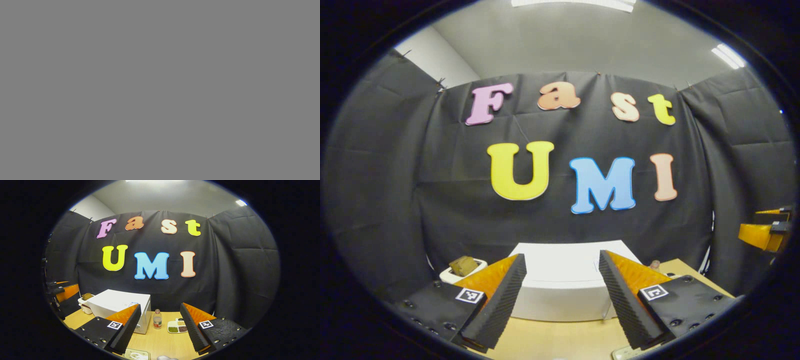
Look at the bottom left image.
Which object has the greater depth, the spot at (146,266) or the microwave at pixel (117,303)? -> the spot at (146,266)
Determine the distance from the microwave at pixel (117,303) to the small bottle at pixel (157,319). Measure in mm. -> 257mm
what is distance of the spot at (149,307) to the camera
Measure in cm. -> 52.5cm
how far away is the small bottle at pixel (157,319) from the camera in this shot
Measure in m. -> 0.406m
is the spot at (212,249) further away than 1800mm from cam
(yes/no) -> no
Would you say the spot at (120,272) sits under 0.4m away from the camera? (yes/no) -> no
